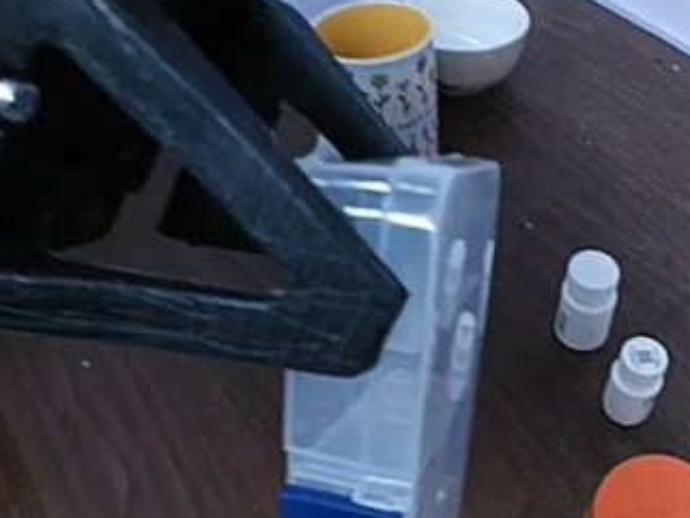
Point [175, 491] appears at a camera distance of 0.39 m.
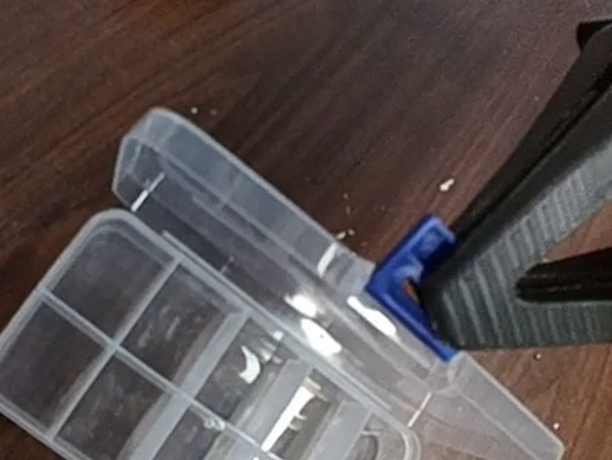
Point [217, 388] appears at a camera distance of 0.16 m.
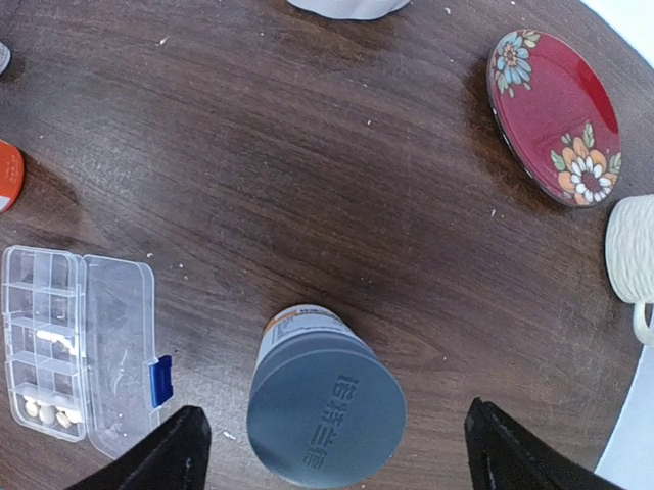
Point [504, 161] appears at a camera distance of 0.23 m.
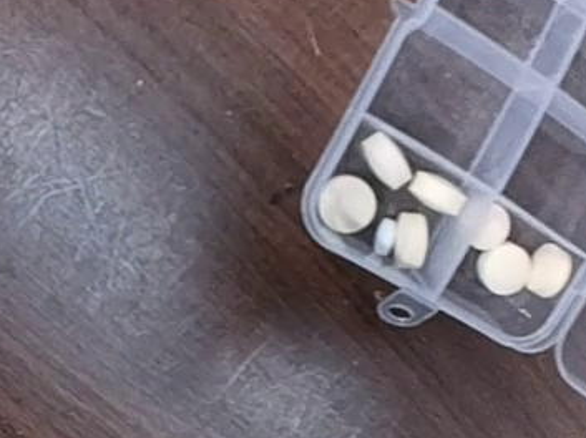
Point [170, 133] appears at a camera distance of 0.12 m.
